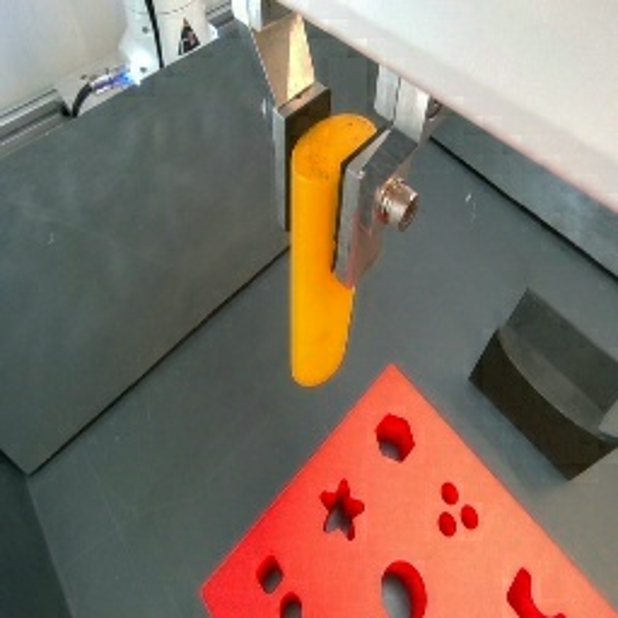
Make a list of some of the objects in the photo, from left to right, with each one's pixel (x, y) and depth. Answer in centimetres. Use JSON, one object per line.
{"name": "red board with holes", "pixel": [394, 491], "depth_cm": 32.4}
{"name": "black curved block", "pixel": [558, 387], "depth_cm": 41.3}

